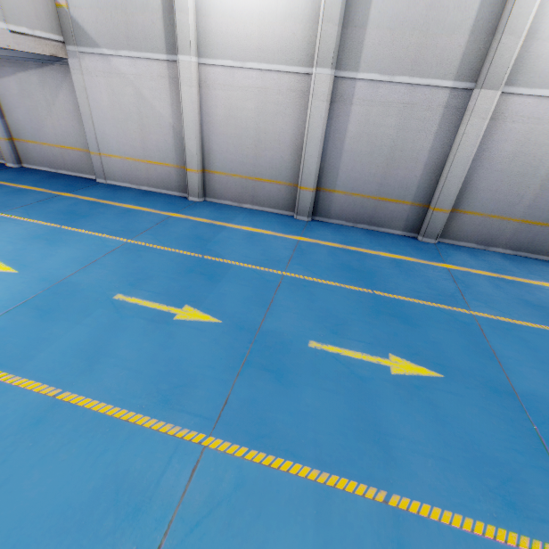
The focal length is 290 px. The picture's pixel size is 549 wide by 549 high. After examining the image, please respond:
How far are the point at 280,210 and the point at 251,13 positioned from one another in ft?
17.0

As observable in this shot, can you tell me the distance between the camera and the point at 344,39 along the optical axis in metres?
7.09

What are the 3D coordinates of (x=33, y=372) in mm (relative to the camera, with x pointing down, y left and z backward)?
(1297, 3199, -3846)

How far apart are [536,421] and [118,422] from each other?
539 cm

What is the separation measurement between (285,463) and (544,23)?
32.6 ft

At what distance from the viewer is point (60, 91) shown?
985 centimetres

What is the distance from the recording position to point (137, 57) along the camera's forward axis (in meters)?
8.51

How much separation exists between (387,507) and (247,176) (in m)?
8.88

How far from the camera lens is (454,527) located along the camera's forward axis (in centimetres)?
277

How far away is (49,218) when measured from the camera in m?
7.88

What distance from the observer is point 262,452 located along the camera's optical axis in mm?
3216

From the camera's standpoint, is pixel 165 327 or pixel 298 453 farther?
pixel 165 327

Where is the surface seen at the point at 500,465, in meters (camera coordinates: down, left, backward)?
(2.23, -2.64, -3.29)

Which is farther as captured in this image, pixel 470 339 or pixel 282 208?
pixel 282 208

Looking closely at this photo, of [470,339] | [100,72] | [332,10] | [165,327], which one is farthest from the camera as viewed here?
[100,72]

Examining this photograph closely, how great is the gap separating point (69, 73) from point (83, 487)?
39.2ft

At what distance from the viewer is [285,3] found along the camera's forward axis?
7035mm

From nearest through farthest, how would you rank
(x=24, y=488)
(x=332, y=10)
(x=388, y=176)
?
(x=24, y=488) → (x=332, y=10) → (x=388, y=176)

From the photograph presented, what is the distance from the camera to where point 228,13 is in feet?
24.4

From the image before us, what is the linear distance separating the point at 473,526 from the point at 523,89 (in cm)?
886

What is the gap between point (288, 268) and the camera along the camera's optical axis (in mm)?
6702

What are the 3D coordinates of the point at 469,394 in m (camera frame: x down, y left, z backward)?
(1.74, -2.83, -4.10)

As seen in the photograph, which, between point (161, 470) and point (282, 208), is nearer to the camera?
point (161, 470)
